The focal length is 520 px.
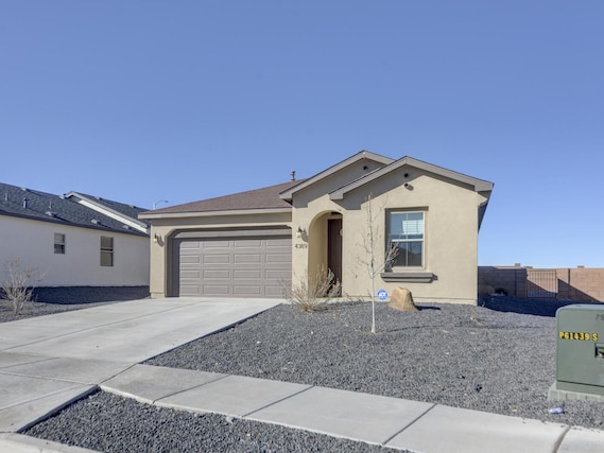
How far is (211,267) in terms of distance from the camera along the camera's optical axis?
688 inches

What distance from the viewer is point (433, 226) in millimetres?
13954

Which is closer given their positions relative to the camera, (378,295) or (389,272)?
(378,295)

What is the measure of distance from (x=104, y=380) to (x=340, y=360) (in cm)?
342

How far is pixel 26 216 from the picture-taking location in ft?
66.3

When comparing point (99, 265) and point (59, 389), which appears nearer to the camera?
point (59, 389)

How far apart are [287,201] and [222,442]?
11801 millimetres

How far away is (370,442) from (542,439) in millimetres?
1600

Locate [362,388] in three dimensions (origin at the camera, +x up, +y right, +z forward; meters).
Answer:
(-2.09, 0.78, 6.70)

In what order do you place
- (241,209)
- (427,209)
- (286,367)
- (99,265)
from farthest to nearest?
(99,265) → (241,209) → (427,209) → (286,367)

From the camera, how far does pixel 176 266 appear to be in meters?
18.1

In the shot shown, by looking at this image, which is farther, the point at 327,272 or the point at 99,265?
the point at 99,265

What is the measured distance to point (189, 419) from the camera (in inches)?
222

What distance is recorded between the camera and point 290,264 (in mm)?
16355

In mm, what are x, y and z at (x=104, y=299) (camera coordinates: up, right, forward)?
(-2734, -7364, 19281)

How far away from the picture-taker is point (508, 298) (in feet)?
70.3

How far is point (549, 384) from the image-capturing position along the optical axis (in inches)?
266

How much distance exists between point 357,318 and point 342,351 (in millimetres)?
2725

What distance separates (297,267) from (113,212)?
1520 cm

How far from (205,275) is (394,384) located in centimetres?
1165

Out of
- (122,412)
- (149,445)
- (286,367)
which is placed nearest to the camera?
(149,445)

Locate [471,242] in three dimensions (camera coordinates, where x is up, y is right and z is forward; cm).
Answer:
(-42, 442, 1362)

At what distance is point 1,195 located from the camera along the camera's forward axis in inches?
858
